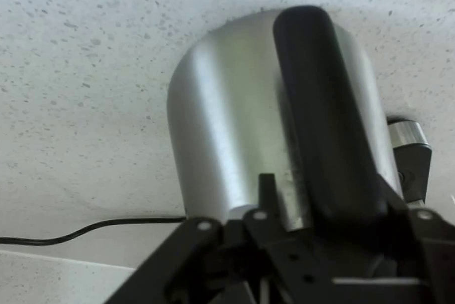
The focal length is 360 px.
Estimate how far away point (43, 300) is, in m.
0.534
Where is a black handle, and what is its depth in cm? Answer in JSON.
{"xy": [338, 163], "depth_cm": 14.9}
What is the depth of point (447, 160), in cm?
47.1
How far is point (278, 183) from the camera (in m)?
0.165
